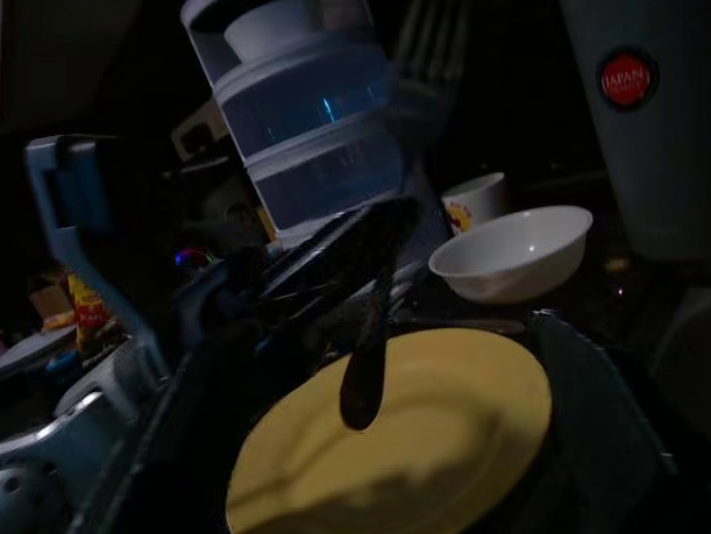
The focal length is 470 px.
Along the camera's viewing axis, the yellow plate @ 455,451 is 0.27m out.
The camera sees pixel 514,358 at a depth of 0.31m.
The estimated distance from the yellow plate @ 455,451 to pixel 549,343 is 0.20m.
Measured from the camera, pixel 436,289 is 0.53m away.
